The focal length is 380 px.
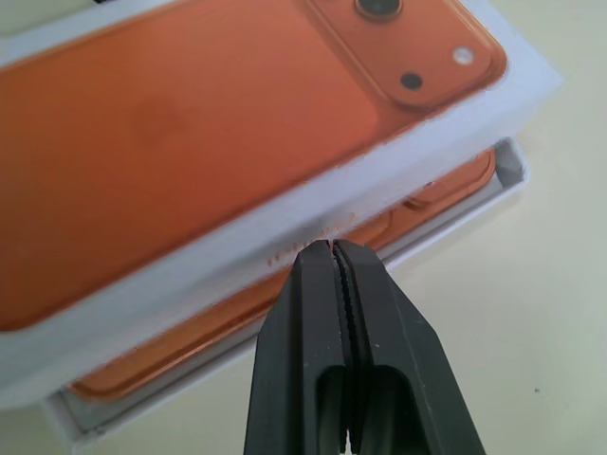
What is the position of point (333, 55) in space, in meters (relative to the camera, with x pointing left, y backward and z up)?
(-0.010, -0.106, 0.049)

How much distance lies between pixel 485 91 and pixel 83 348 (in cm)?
12.0

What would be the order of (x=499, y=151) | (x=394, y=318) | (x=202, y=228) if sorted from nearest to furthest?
(x=394, y=318) < (x=202, y=228) < (x=499, y=151)

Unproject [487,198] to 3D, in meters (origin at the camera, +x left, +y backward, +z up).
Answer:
(-0.071, -0.140, 0.011)

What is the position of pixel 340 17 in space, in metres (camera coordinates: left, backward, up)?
(-0.012, -0.111, 0.063)

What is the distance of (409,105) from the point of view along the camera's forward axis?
3.98 inches

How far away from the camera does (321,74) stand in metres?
0.104

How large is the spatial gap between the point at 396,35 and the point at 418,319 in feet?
0.277

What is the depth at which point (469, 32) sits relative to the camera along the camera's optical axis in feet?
0.359

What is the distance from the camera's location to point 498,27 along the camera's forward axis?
111mm

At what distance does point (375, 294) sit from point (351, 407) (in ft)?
0.065

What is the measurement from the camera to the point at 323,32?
0.108 metres

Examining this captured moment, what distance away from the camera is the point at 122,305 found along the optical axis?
3.23 inches

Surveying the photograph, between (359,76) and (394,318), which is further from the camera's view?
(359,76)

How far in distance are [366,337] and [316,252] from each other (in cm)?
2.4

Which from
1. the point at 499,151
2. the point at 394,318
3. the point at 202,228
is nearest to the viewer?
the point at 394,318

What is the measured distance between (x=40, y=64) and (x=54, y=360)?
0.081 m

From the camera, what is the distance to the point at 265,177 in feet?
0.307

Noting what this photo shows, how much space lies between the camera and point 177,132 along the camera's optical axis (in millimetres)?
96

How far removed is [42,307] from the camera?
0.081 meters

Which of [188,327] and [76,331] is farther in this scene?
[188,327]

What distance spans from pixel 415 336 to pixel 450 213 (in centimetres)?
8.6

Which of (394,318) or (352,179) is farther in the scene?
(352,179)
